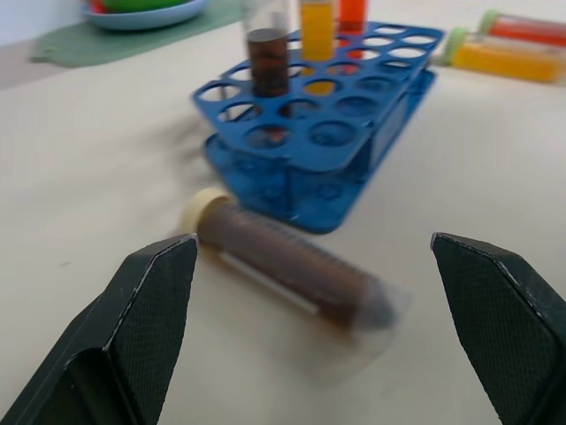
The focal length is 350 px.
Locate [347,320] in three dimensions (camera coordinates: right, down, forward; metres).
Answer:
(0.026, 0.045, 0.146)

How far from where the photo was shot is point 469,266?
83 mm

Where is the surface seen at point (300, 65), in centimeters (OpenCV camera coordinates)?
(1.2, -11.5, 26.8)

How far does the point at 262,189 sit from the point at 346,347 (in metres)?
0.110

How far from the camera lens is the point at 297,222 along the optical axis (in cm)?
19.8

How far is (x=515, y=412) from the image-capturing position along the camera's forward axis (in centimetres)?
6.7

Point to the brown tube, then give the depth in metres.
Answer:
(287, 268), 0.155 metres

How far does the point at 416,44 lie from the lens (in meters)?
0.270

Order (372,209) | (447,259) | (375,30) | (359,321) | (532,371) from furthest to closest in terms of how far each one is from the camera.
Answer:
(375,30)
(372,209)
(359,321)
(447,259)
(532,371)

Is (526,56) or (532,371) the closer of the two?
(532,371)

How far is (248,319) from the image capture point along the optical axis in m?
0.157

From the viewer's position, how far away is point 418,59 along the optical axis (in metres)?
0.251

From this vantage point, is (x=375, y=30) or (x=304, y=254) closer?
(x=304, y=254)

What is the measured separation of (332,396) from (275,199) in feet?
0.375

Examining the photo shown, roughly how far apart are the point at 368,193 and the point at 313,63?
118 millimetres

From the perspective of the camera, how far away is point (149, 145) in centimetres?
26.9

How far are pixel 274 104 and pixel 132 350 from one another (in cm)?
18.8

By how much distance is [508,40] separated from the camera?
1.101 feet
